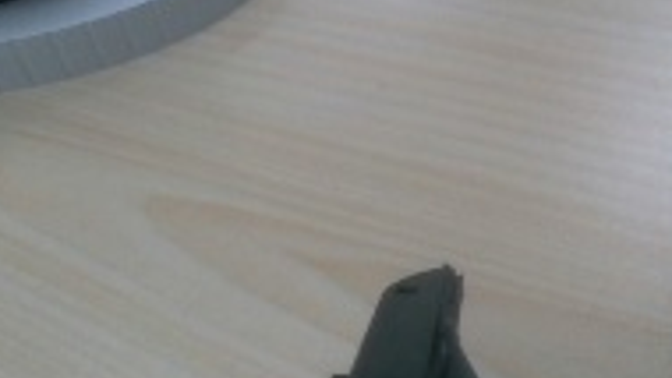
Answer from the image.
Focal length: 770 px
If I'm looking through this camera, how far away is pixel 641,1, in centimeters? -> 23.1 cm
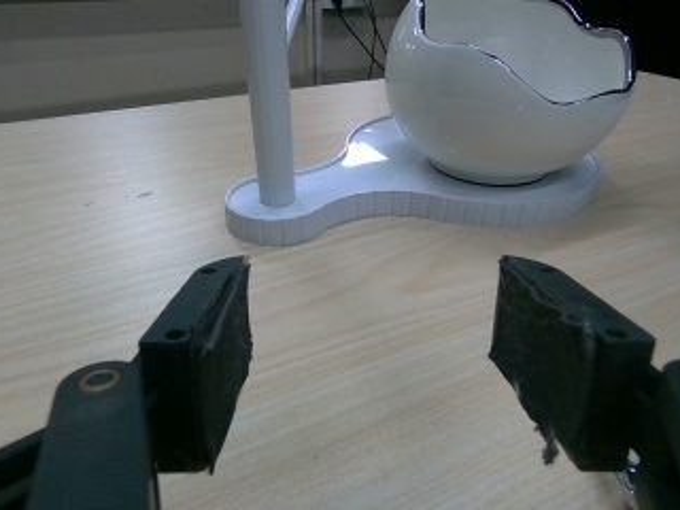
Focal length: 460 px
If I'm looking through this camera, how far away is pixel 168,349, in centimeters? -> 6.7 cm
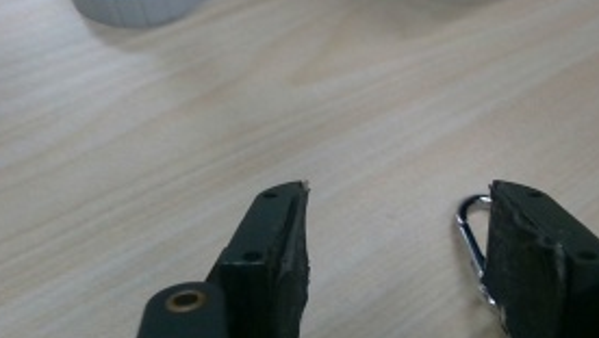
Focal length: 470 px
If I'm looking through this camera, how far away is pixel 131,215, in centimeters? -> 15.9 cm
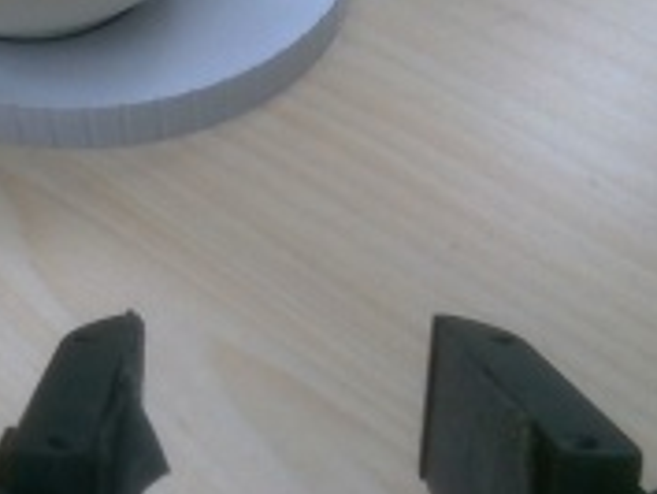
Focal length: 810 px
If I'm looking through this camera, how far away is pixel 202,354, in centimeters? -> 18.9 cm
